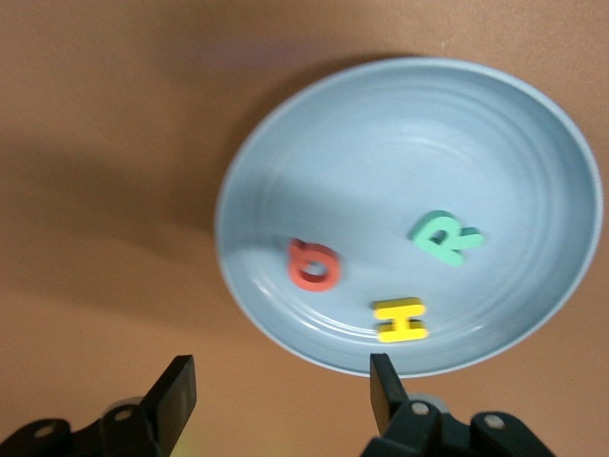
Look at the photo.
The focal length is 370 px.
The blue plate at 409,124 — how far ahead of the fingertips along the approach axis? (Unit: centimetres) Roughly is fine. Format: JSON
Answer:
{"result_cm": 3}
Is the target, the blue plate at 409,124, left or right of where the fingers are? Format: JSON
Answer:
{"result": "right"}
